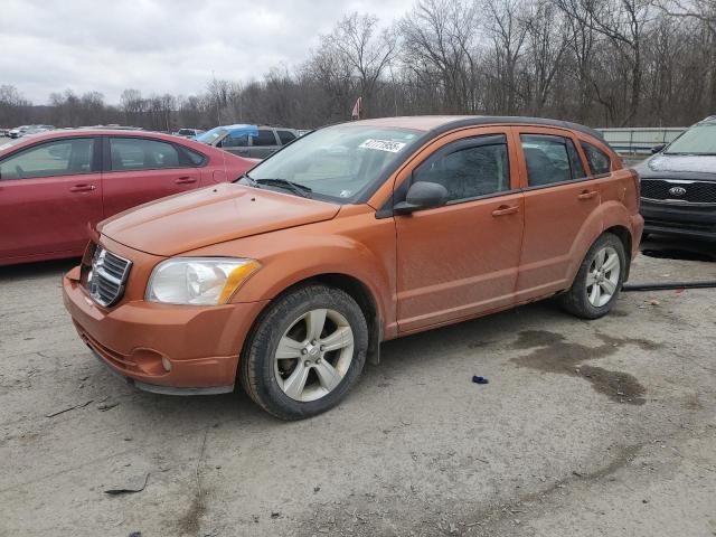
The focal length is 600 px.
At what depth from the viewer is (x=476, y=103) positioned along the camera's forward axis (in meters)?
51.7

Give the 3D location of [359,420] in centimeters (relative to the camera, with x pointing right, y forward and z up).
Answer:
(1, 338, -86)

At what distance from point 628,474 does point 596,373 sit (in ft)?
3.95

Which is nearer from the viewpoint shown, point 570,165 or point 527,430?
point 527,430

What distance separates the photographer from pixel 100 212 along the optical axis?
253 inches

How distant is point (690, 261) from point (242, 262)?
20.1 feet

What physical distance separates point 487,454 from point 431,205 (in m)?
1.46

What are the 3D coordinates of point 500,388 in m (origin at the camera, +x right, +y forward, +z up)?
(0.90, 3.78, -0.76)

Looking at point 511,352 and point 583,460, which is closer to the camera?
point 583,460

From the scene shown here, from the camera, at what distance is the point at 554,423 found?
11.0 feet

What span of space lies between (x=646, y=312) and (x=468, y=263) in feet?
7.27

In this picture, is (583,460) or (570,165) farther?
(570,165)

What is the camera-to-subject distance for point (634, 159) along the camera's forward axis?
25.0 metres

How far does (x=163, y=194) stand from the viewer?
22.4 feet

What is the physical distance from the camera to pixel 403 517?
2578mm

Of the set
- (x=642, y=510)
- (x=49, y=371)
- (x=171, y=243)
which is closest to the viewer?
(x=642, y=510)

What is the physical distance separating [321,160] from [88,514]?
2.63 meters

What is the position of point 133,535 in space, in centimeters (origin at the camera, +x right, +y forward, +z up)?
(-93, 247, -111)

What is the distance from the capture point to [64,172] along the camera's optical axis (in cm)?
637

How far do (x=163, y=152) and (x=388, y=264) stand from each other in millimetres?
4409

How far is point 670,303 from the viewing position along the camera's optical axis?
549cm

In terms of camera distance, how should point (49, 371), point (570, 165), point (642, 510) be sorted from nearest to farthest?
1. point (642, 510)
2. point (49, 371)
3. point (570, 165)

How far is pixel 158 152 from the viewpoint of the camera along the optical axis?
6969 mm
